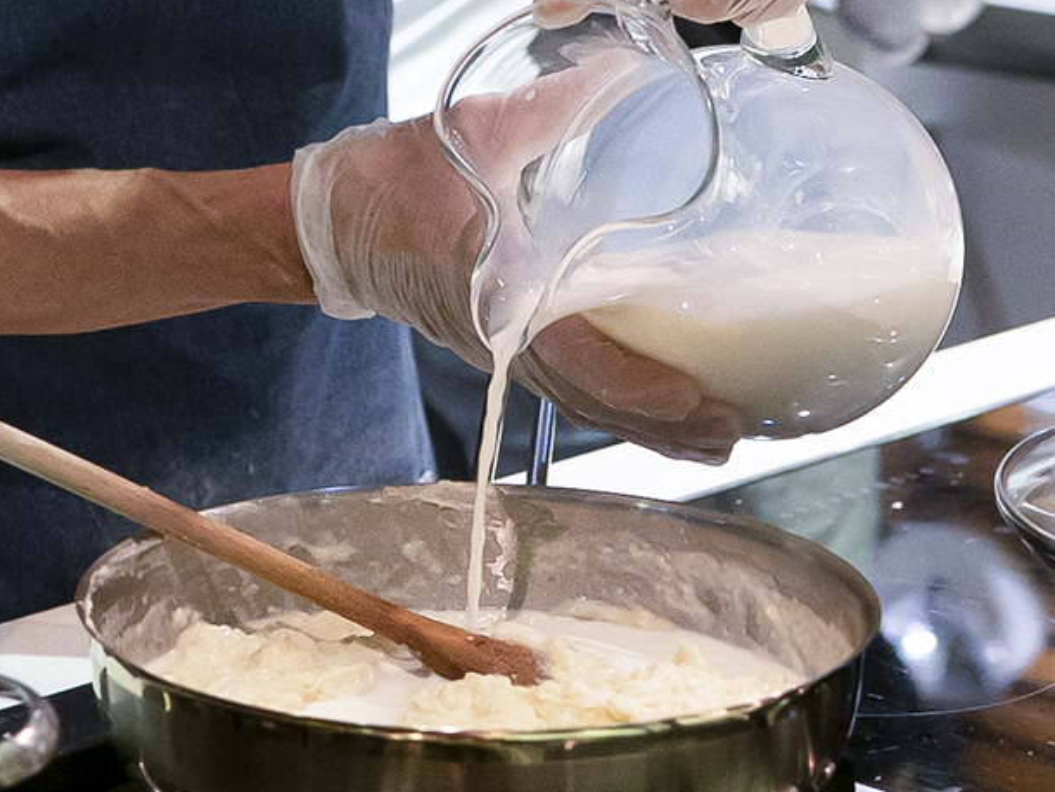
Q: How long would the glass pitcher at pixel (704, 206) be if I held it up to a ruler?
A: ~21.2 cm.
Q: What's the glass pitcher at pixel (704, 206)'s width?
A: ~14.2 cm.
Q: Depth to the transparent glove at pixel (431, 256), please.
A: ~93.8 cm.
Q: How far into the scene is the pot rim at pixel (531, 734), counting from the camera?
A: ~64.7 cm.
